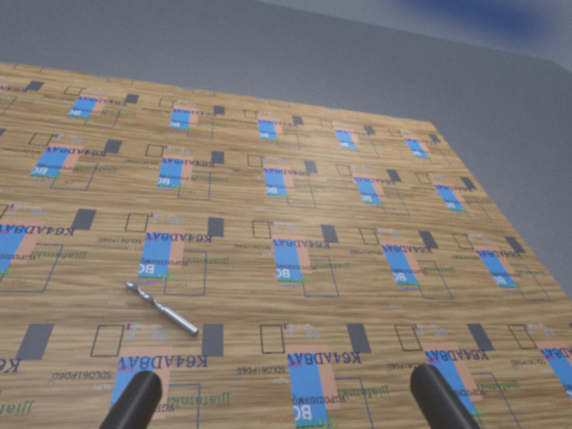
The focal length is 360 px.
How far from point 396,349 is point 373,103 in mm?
2432

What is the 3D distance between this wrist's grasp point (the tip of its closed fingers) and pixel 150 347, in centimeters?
29.2

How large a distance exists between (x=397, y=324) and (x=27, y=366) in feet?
1.34

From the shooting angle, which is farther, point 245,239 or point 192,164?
point 192,164

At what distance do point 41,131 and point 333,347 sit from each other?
575mm

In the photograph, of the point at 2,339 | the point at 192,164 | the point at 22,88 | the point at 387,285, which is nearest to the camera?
the point at 2,339

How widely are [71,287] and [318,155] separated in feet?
1.59

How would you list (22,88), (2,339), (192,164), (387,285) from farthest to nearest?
1. (22,88)
2. (192,164)
3. (387,285)
4. (2,339)

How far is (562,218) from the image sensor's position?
2002 mm

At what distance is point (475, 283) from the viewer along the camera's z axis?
555 mm

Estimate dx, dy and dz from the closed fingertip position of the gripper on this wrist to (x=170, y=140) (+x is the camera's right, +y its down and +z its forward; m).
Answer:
(-0.210, -0.200, 0.520)

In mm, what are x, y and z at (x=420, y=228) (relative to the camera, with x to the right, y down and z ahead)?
(231, 24, 626)

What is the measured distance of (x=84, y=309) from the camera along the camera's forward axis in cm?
39.8

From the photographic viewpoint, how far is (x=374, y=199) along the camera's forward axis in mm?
658

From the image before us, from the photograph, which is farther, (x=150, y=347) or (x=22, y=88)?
(x=22, y=88)

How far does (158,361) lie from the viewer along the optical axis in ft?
1.23

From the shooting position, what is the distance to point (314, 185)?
65.2 centimetres

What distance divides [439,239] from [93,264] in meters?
0.52

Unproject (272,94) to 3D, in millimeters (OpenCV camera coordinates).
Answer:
(-91, -788, 2382)

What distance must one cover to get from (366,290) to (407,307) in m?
0.06

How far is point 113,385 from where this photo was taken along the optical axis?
350 millimetres

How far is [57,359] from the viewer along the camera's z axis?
0.36 metres

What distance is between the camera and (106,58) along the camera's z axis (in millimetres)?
2265

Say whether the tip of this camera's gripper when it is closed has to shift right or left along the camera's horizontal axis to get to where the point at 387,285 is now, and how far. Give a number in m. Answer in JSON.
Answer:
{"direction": "right", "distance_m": 0.144}

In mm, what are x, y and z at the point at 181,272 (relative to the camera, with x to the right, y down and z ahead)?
(-132, 73, 460)

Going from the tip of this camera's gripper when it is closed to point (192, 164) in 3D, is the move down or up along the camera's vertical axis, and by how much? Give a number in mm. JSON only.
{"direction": "up", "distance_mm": 151}
